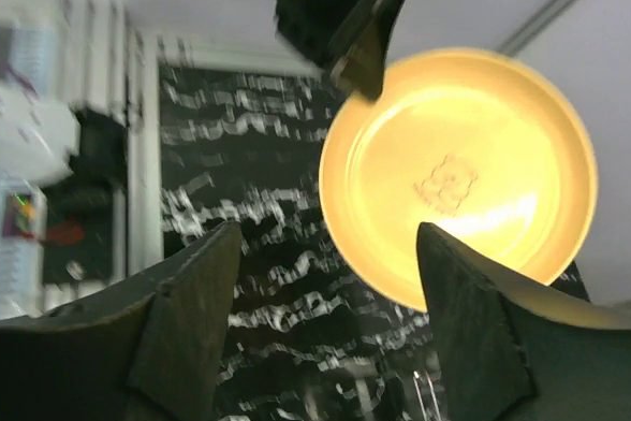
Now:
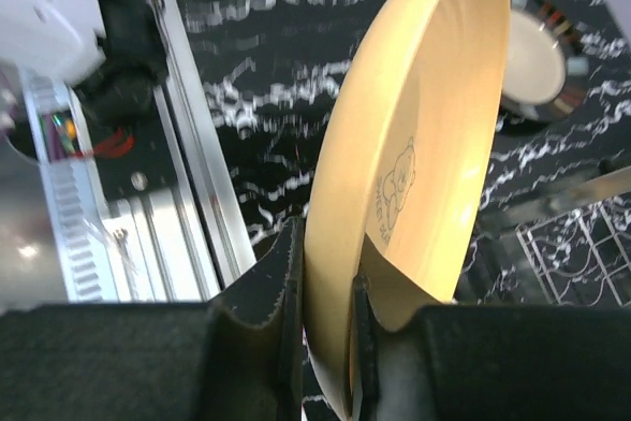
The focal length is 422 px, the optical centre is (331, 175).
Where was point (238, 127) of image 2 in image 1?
[185, 234]
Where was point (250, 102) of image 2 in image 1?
[199, 213]
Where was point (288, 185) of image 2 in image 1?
hidden
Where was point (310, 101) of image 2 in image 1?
[257, 222]
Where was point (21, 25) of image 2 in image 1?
[5, 140]
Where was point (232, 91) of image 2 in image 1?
[186, 201]
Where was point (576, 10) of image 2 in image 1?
hidden
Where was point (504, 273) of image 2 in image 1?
[405, 416]
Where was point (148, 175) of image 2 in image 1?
[86, 267]
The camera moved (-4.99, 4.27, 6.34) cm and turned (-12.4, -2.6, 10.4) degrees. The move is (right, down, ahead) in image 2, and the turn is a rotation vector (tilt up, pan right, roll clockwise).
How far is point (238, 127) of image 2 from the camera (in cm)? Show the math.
In image 1: (185, 234)
Lens distortion: small
With the camera's turn undone = (185, 234) rotated by (12.4, 2.6, -10.4) degrees = (212, 166)
Shift in y = 166 - 127 = 39 px
Pixels from centre = 166 - 175 = -9 px
Depth = (focal length · move down - pixels from centre · move ahead) / shift = (422 · 4.27 - (-9) · 6.34) / 39 = (1801.94 - (-57.06)) / 39 = 1859 / 39 = 47.7 cm
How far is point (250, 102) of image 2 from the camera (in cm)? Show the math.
In image 1: (199, 213)
Lens distortion: small
With the camera's turn undone = (199, 213) rotated by (12.4, 2.6, -10.4) degrees = (221, 143)
Shift in y = 143 - 102 = 41 px
Pixels from centre = 143 - 175 = -32 px
Depth = (focal length · move down - pixels from centre · move ahead) / shift = (422 · 4.27 - (-32) · 6.34) / 41 = (1801.94 - (-202.88)) / 41 = 2004.82 / 41 = 48.9 cm
